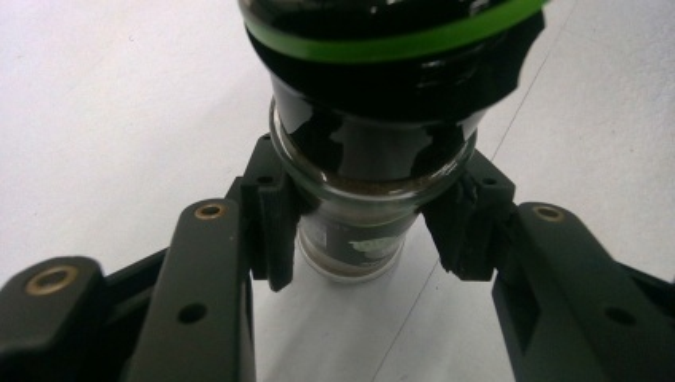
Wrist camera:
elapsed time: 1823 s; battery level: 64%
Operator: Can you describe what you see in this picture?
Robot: A dark gripper with two jaws is closed around a clear container with a black top and a green band, standing on a white surface.
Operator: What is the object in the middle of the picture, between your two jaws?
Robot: It is a clear jar or bottle with a black top.
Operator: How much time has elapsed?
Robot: 1823 s
Operator: camera to the point at (102, 104) distance pls
Use cm. Digits only.
Robot: 16.6
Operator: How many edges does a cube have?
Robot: A cube has 12 edges.
Operator: Which one is more distant from the lens: point (139, 85) or point (159, 229)?
Robot: point (139, 85)
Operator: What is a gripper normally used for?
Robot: It is used to grasp and hold objects.
